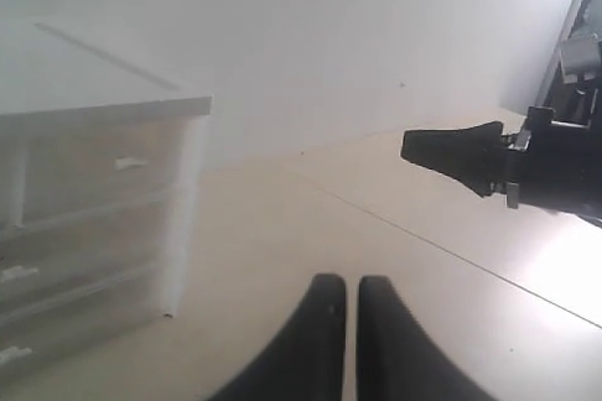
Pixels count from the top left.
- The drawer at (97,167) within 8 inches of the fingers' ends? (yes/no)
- no
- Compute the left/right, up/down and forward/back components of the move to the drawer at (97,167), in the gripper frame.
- left by 7.9 inches / down by 3.3 inches / forward by 13.2 inches
